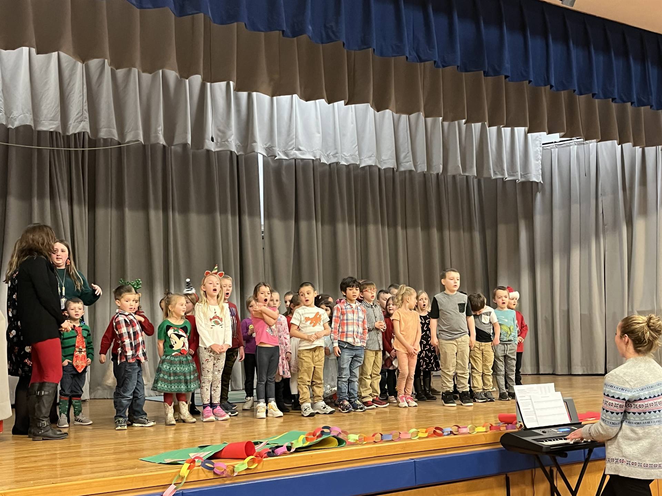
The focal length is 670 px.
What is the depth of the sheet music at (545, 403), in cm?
390.0
